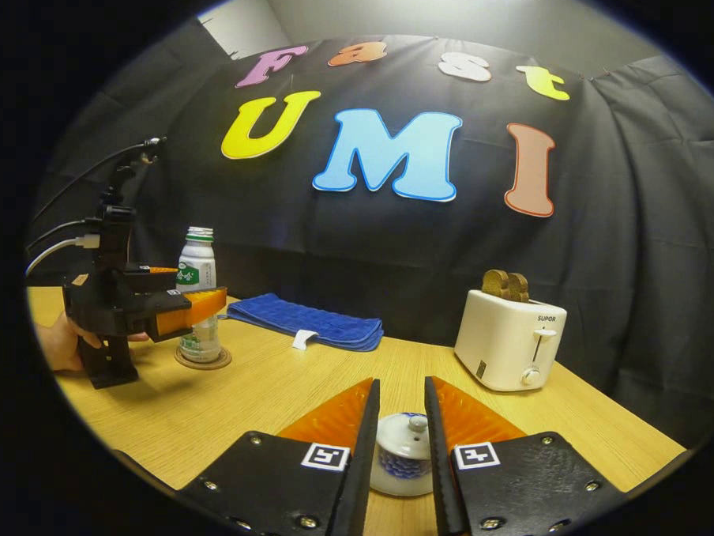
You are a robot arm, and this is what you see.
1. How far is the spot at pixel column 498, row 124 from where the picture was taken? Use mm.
Maybe 506mm.
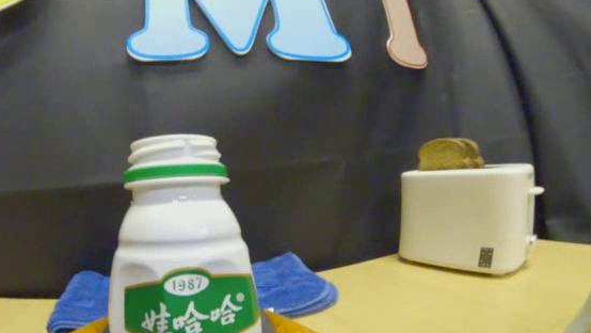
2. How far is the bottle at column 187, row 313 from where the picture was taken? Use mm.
Maybe 85mm.
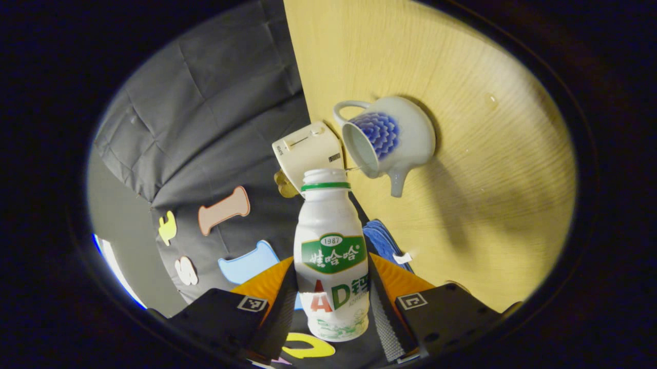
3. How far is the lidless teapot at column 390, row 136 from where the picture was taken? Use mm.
Maybe 102mm.
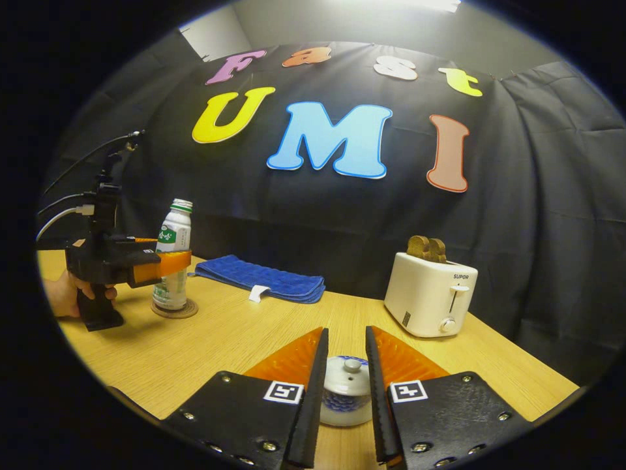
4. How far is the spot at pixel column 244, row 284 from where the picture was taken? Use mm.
Maybe 484mm.
